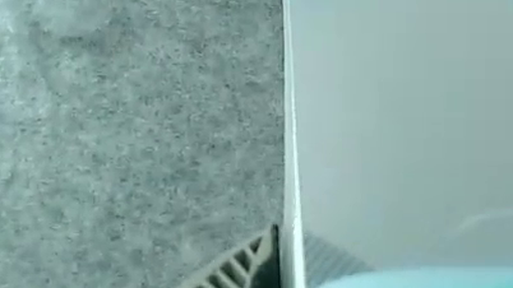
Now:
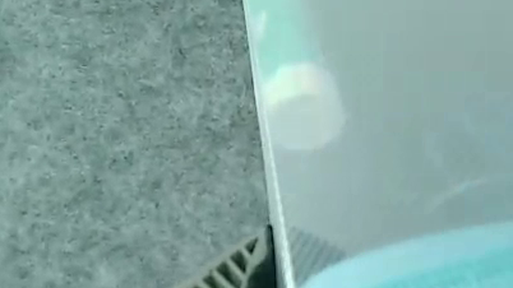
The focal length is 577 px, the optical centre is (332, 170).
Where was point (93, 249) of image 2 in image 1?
[182, 225]
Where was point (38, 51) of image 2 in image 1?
[158, 31]
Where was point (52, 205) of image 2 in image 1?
[151, 178]
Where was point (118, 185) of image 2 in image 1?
[213, 169]
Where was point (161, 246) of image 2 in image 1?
[244, 235]
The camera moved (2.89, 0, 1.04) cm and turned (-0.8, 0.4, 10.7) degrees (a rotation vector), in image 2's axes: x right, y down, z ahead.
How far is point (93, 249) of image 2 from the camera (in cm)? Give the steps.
In image 1: (182, 225)
Lens distortion: small
With the camera's turn undone = (182, 225) rotated by (0.8, -0.4, -10.7) degrees = (190, 244)
Disparity in x = 190 - 93 = 97 px
Pixels from centre = 190 - 332 = -142 px
Depth = (focal length * move right - pixels from centre * move ahead) / disparity = (577 * 2.89 - (-142) * 1.04) / 97 = (1667.53 - (-147.68)) / 97 = 1815.21 / 97 = 18.7 cm
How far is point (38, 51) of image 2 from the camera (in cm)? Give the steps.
In image 1: (158, 31)
Lens distortion: small
With the camera's turn undone = (158, 31) rotated by (0.8, -0.4, -10.7) degrees = (129, 58)
Disparity in x = 129 - 38 = 91 px
Pixels from centre = 129 - 332 = -203 px
Depth = (focal length * move right - pixels from centre * move ahead) / disparity = (577 * 2.89 - (-203) * 1.04) / 91 = (1667.53 - (-211.12)) / 91 = 1878.65 / 91 = 20.6 cm
